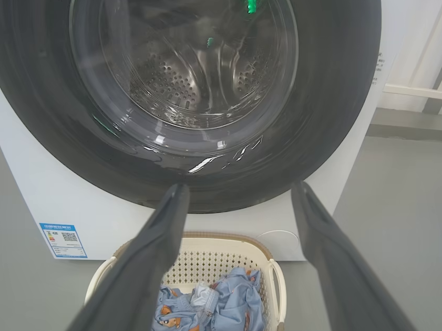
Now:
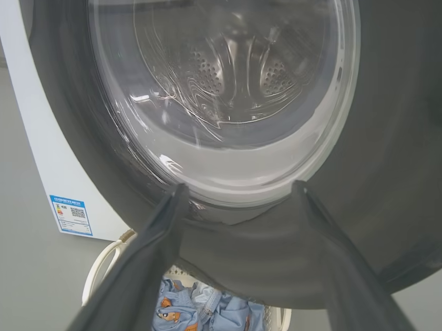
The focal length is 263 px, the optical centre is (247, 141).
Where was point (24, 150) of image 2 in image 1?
[9, 183]
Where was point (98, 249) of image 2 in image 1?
[94, 270]
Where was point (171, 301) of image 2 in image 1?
[170, 308]
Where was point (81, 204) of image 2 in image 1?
[72, 227]
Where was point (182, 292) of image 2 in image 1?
[180, 298]
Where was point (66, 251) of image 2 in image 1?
[63, 277]
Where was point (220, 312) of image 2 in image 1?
[219, 312]
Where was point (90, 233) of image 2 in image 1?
[84, 255]
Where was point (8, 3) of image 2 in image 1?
out of view
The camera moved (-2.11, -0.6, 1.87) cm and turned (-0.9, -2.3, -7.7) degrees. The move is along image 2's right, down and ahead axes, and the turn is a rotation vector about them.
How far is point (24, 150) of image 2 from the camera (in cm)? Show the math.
In image 1: (9, 183)
Lens distortion: too large to triangulate
Depth by eye ~ 72.4 cm
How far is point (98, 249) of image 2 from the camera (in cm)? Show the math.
In image 1: (94, 270)
Lens distortion: small
With the camera's turn undone = (94, 270) rotated by (0.9, 2.3, 7.7) degrees = (94, 242)
Parallax in y = 242 - 249 = -7 px, too small to triangulate
Depth by eye ~ 53.7 cm
